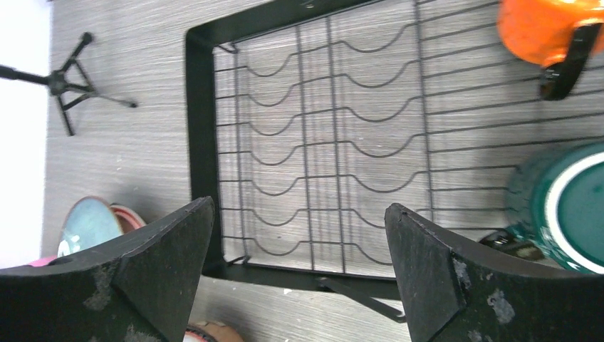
The left/right gap between the gripper fingers and the orange mug at pixel (548, 28) measures 16.2 centimetres to the right.
Horizontally, the dish rack at pixel (365, 106) is offset from the gripper to the right.
By my estimate, the orange mug at pixel (548, 28) is 19.9 centimetres from the camera.
